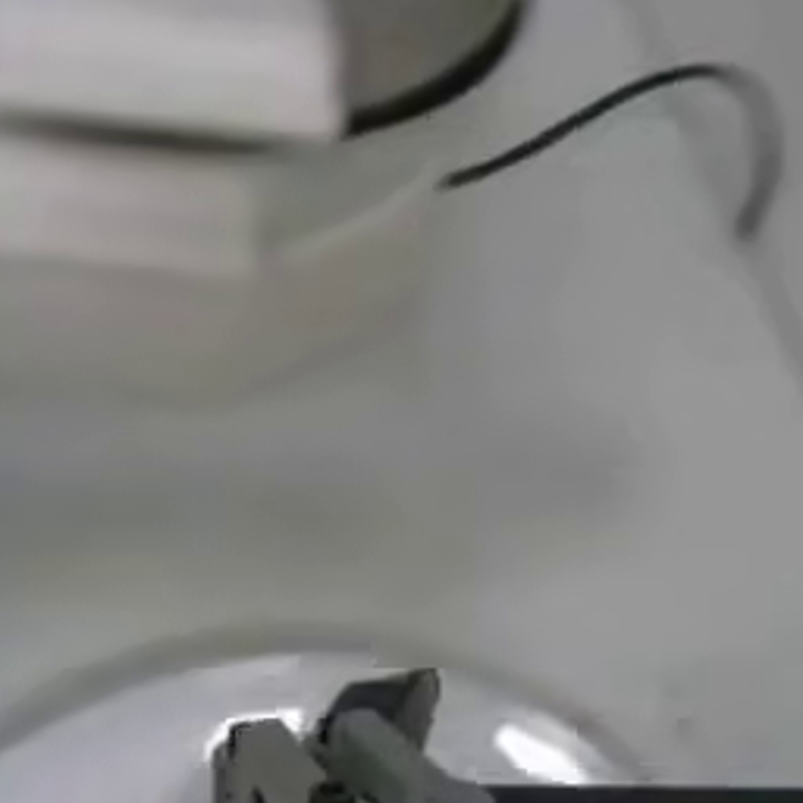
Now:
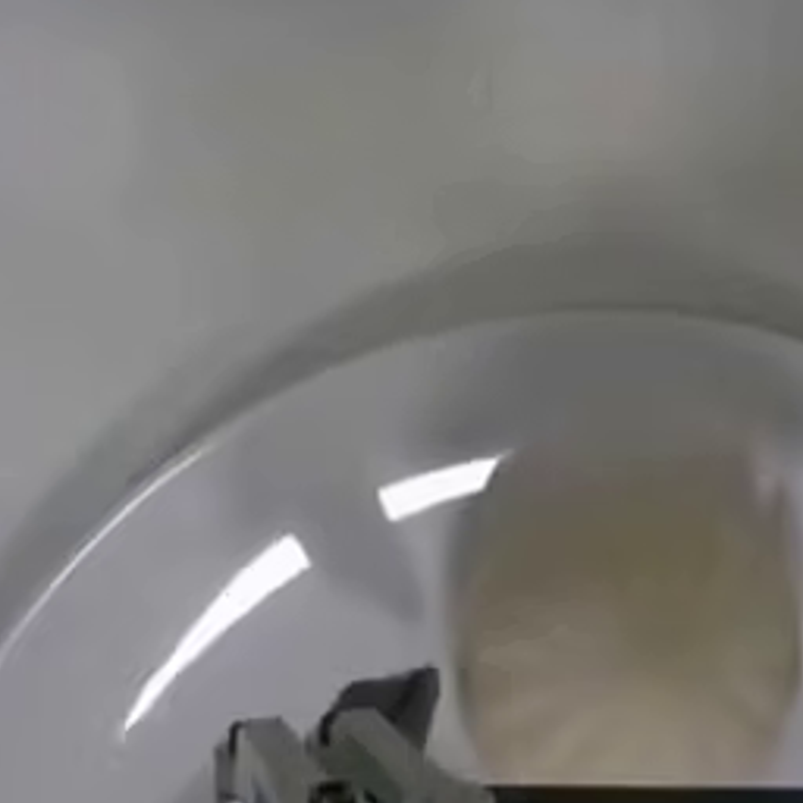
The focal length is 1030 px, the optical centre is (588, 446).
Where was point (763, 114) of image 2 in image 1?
[544, 310]
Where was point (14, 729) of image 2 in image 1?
out of view
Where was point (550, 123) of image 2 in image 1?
[407, 306]
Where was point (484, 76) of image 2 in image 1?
[365, 275]
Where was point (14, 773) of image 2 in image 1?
out of view
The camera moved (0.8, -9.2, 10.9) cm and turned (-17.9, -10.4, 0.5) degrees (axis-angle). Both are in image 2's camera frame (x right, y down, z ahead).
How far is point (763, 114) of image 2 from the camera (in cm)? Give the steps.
Same point in image 1: (544, 310)
Lens distortion: small
With the camera's turn undone = (544, 310) rotated by (17.9, 10.4, -0.5) degrees = (736, -48)
Shift in y = -48 - 114 = -162 px
Pixels from centre = -48 - 446 = -494 px
Depth = (focal length × move down - pixels from centre × move ahead) / shift = (1030 × (-9.2) - (-494) × 10.9) / (-162) = (-9476 - (-5384.6)) / (-162) = -4091.4 / (-162) = 25.3 cm
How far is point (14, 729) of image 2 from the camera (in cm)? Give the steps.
Same point in image 1: out of view, so can't triangulate
Depth ≈ 22.7 cm
